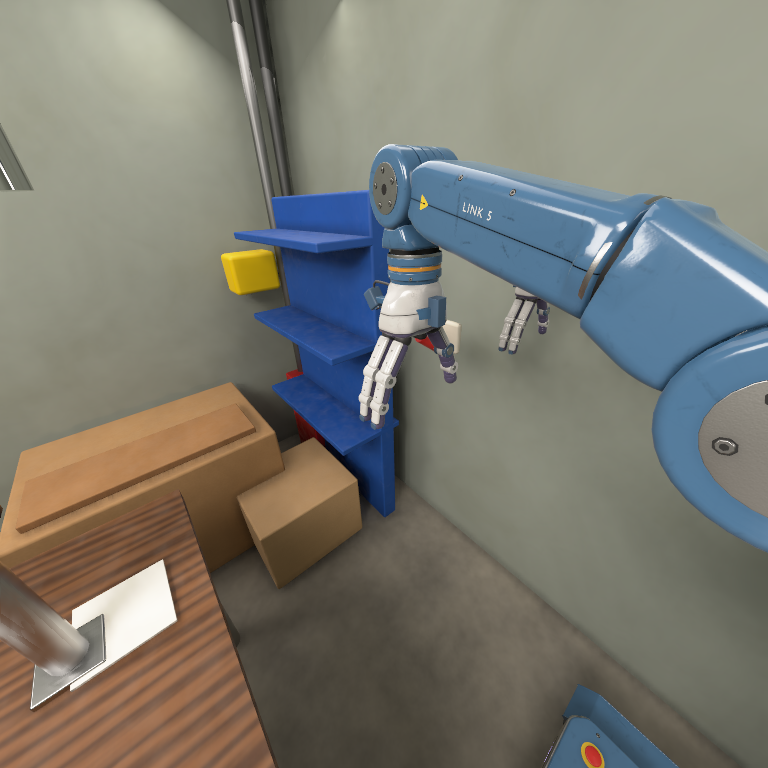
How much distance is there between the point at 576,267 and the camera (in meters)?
0.174

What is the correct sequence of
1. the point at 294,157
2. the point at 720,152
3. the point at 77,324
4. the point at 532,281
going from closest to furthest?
the point at 532,281 < the point at 720,152 < the point at 77,324 < the point at 294,157

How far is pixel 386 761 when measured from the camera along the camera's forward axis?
0.924 metres

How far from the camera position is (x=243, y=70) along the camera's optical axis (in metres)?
1.222

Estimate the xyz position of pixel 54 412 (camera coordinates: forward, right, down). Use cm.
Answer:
(136.0, -142.4, 12.3)

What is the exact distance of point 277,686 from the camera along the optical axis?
1.076 m

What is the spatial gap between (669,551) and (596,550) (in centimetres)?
20.7

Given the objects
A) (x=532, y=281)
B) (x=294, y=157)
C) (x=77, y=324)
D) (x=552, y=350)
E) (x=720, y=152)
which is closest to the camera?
(x=532, y=281)

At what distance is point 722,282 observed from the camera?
0.428 feet

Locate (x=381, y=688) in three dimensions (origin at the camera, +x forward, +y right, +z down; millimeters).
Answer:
(1062, -8, 1028)

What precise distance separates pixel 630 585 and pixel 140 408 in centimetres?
211.2

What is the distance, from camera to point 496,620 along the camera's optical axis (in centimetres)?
122.2

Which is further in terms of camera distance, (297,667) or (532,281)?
(297,667)

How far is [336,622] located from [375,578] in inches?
8.72

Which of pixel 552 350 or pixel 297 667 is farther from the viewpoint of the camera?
pixel 297 667

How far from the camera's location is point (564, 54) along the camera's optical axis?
0.658m

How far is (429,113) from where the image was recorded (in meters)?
0.931

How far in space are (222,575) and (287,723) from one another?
622 mm

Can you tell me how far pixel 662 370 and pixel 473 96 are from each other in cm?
100.6

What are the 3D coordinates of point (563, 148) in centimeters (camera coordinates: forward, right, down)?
(71.5, 40.8, -53.5)

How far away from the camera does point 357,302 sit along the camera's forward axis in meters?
1.135

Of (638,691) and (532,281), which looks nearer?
(532,281)

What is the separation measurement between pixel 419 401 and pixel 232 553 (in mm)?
1109
